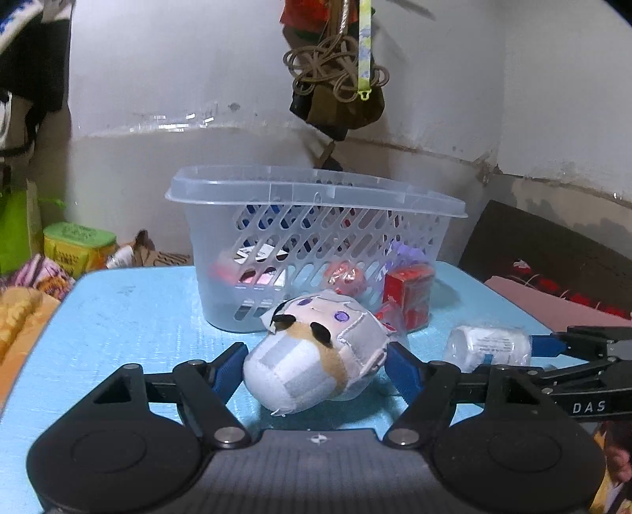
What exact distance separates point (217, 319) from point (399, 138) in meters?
1.043

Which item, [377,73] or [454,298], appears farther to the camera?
[377,73]

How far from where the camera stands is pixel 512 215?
3.442 ft

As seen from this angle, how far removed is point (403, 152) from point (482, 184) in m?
0.468

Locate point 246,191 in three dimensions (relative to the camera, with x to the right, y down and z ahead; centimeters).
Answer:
(-4.4, -5.6, 17.7)

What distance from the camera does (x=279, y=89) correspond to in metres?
0.831

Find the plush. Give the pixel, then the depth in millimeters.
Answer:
(316, 352), 128 millimeters

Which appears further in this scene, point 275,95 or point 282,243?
point 275,95

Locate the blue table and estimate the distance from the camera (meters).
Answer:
(130, 316), 0.238 meters

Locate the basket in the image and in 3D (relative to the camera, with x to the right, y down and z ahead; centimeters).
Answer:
[308,245], at (-0.5, -2.7, 22.4)

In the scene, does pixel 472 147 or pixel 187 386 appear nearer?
pixel 187 386

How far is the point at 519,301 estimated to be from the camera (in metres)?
0.764

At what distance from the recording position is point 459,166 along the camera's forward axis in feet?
3.658

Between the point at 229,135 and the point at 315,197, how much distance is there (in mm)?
833

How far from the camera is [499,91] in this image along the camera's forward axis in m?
0.996

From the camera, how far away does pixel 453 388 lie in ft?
0.269

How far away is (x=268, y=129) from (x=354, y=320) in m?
0.923

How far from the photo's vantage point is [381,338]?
0.147 m

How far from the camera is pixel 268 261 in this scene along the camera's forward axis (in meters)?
0.218

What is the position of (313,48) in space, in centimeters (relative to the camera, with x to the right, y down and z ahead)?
(-0.6, -64.8, 63.2)
